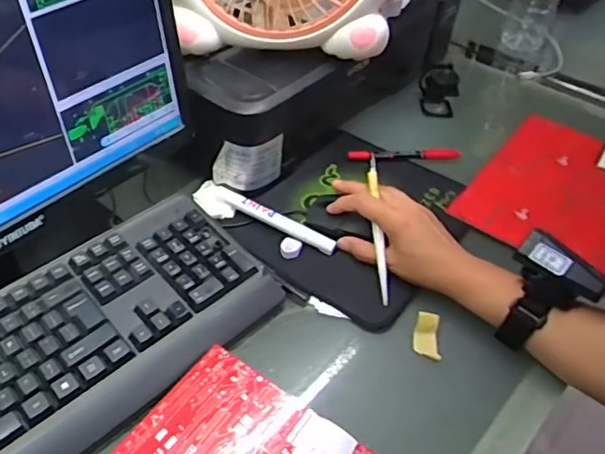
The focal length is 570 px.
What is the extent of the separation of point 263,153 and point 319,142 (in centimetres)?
12.2

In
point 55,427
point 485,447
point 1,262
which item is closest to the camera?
point 55,427

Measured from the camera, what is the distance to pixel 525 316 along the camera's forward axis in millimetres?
507

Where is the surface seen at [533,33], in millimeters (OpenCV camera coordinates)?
(385, -328, 999)

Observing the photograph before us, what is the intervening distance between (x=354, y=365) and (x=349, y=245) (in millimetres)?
131

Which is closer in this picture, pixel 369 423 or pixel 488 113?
pixel 369 423

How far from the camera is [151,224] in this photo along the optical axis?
55.4cm

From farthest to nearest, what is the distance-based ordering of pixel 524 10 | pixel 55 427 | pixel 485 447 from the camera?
pixel 524 10, pixel 485 447, pixel 55 427

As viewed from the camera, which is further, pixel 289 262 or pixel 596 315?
pixel 289 262

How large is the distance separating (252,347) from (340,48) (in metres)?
0.337

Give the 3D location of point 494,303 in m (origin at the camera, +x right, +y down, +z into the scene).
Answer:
(0.165, 0.066, 0.522)

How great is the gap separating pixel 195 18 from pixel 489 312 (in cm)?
40.3

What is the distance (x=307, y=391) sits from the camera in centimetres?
47.9

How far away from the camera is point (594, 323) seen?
0.487m

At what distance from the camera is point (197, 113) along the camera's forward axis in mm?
591

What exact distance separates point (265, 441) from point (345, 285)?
0.187 meters

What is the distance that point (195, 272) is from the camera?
51.8 centimetres

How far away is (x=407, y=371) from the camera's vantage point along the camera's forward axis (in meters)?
0.508

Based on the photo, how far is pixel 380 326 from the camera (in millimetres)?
532

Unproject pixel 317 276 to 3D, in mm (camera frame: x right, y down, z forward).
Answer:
(13, 49, 570)

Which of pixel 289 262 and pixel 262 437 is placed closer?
pixel 262 437

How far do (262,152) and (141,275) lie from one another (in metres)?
0.190

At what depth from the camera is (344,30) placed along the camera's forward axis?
0.611m
